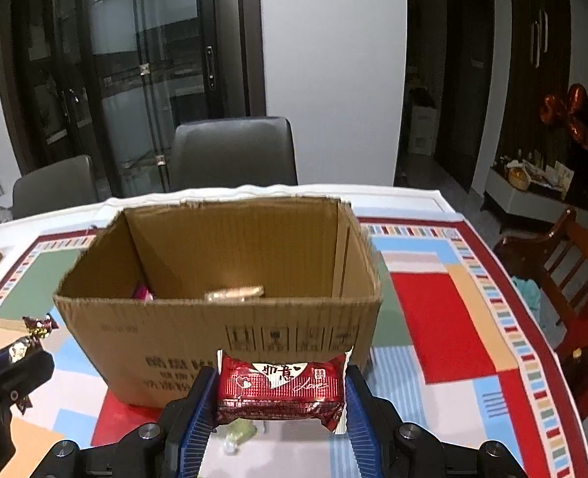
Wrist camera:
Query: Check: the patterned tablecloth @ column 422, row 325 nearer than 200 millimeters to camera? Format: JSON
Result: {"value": false}
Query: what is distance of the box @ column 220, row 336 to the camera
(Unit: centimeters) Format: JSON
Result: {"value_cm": 17.9}
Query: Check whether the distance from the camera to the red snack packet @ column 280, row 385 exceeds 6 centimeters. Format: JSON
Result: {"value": true}
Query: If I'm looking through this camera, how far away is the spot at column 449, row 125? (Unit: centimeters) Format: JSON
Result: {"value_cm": 286.3}
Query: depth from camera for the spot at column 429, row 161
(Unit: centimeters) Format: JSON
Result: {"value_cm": 318.5}
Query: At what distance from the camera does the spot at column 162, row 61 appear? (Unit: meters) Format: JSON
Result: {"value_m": 1.194}
